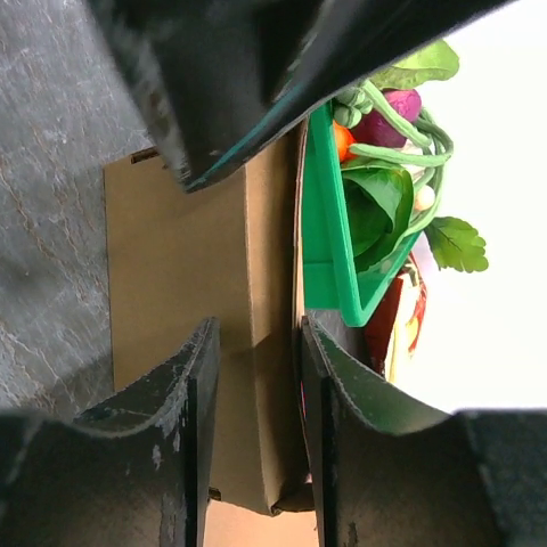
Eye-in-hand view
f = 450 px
Is the green plastic crate at pixel [333, 285] on the right-hand or left-hand side of the brown cardboard box at pixel [212, 251] in this picture? Right.
Against the green plastic crate at pixel [333, 285], is the brown cardboard box at pixel [212, 251] farther from or nearer to the camera? Reply farther or closer. Closer.
